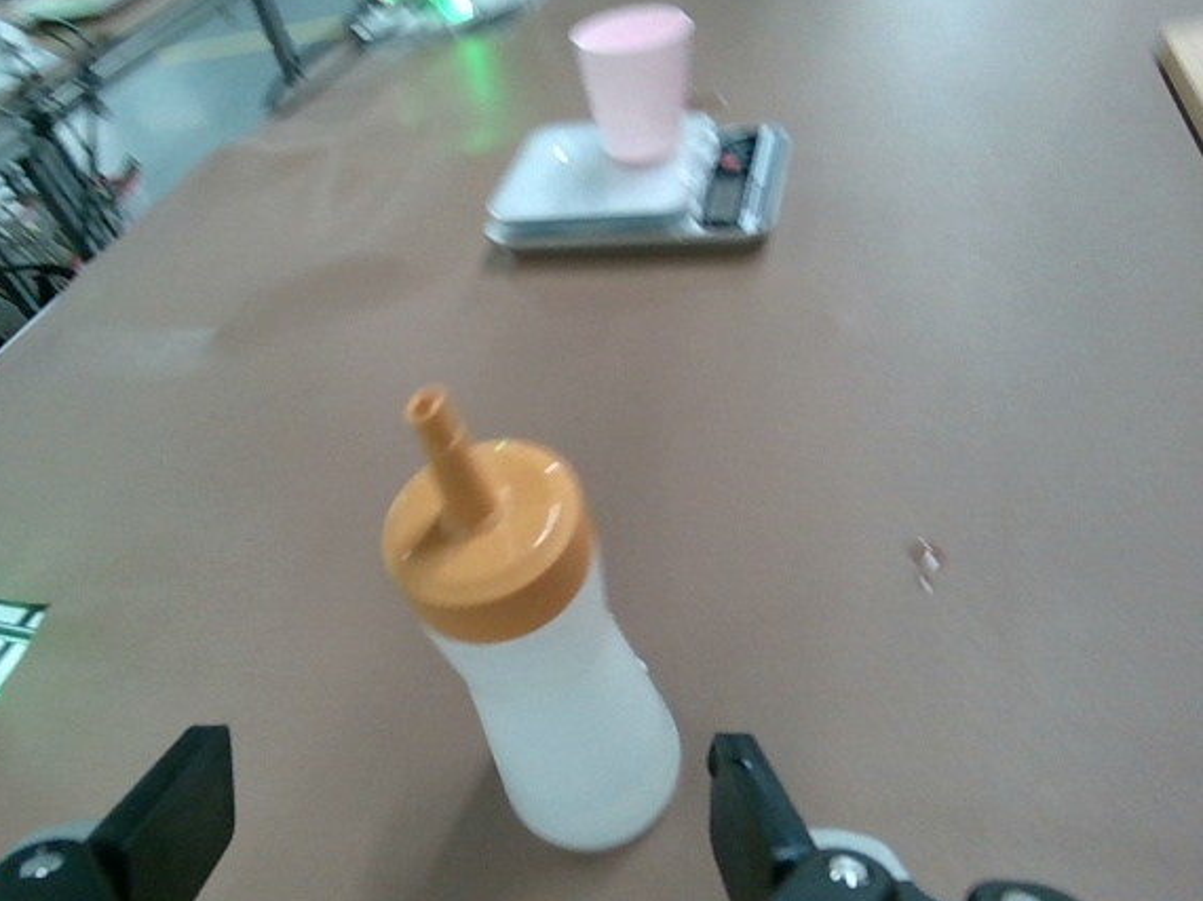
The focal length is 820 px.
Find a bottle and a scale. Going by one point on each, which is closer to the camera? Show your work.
Bottle: at (488, 537), depth ≈ 19.9 cm
Scale: at (562, 199), depth ≈ 57.6 cm
Comparison: 19.9 < 57.6
Closer: bottle
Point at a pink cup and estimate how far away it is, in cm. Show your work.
Location: (634, 47)
Edge pixels: (632, 7), (632, 163)
Apparent span = 163 − 7 = 156 px
Actual span ≈ 10.4 cm
Depth = focal length × actual span / apparent span = 820 × 10.4 / 156 = 54.7 cm
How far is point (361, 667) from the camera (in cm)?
37.9
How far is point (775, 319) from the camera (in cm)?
48.8
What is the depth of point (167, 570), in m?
0.454
